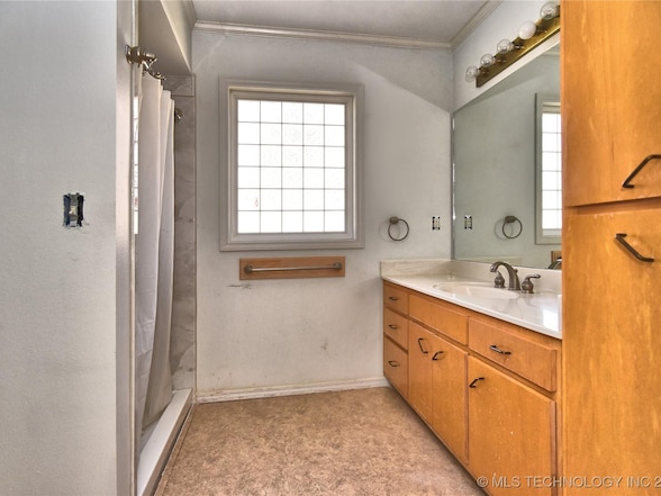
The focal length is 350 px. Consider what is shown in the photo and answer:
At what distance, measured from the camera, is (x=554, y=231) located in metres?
1.70

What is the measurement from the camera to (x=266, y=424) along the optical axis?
206 cm

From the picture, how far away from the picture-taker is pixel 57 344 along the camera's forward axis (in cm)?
109

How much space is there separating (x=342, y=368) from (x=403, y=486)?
3.39ft

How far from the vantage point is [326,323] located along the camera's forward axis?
8.23 feet

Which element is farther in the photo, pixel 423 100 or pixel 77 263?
pixel 423 100

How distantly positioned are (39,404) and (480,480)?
161 centimetres

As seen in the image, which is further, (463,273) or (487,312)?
(463,273)

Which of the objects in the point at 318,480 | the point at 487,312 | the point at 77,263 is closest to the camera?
the point at 77,263

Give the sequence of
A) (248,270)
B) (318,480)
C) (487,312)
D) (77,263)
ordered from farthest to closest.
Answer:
(248,270) > (318,480) > (487,312) > (77,263)

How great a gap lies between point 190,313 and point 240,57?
5.75ft

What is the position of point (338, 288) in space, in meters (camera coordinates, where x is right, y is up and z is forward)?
(0.06, -0.29, 2.52)

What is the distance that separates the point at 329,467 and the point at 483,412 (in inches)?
30.9

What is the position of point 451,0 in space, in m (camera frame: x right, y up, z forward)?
(0.74, 1.52, 2.14)

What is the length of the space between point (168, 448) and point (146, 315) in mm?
680

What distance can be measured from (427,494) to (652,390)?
41.4 inches

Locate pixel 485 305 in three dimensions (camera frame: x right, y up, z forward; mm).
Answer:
(633, -235, 1431)

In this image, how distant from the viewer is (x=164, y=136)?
1816 mm

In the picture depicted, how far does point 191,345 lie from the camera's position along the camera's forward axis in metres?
2.32

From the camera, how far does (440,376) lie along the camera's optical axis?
172 centimetres

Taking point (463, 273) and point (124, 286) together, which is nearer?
point (124, 286)

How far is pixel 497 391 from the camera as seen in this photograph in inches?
51.3

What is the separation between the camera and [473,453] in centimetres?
145
